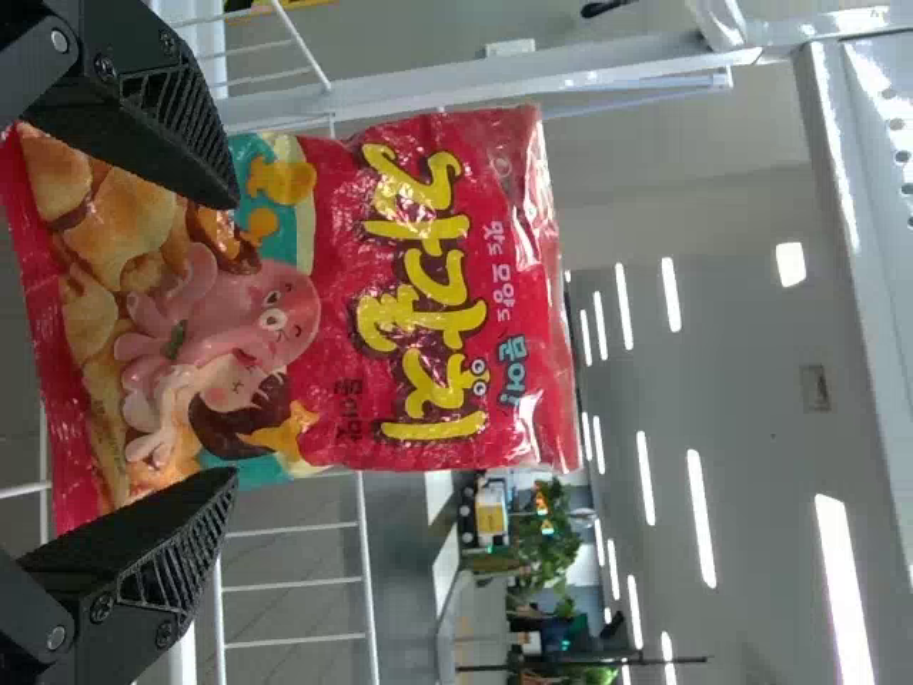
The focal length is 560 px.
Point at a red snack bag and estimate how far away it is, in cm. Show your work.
Position in the image: (363, 320)
Edge pixels: (33, 329), (557, 268)
Size in the image = sqrt((557 - 33)**2 + (329 - 268)**2) = 528 px
Real size ~ 20.9 cm
Distance = focal length * real size / size in the image = 560 * 20.9 / 528 = 22.2 cm
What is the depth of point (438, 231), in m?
0.225
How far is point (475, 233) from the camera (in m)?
0.231
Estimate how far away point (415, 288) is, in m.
0.220
